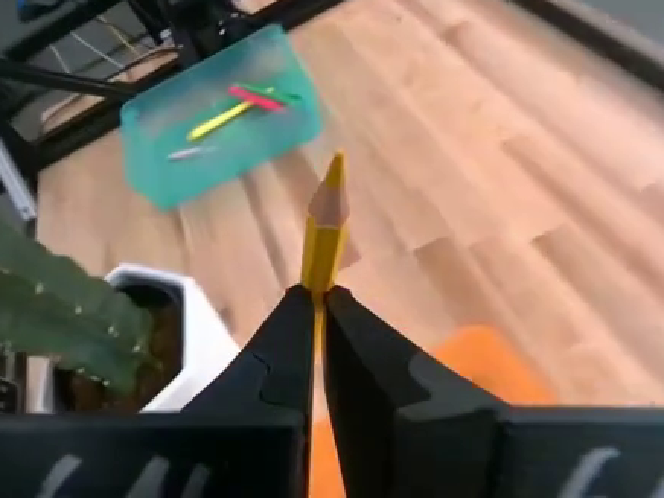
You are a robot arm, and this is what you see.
How about the teal tray, does it exceed 20 cm across? Reply YES or NO.
YES

From this vantage point, how far off is the red pencil? Round it.
71 cm

